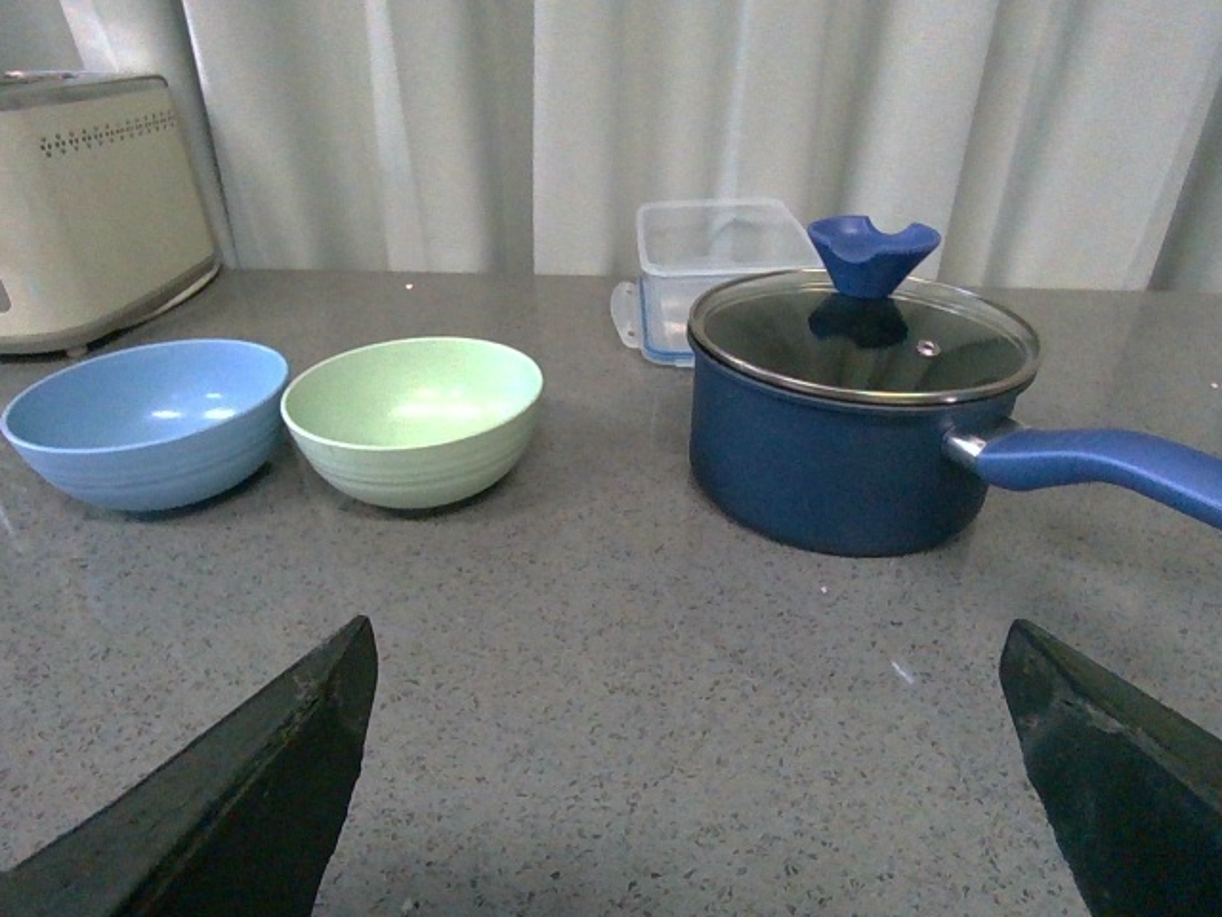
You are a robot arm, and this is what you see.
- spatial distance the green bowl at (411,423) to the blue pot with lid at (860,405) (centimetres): 26.4
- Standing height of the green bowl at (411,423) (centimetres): 5.6
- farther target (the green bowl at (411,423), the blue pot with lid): green bowl
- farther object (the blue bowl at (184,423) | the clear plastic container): clear plastic container
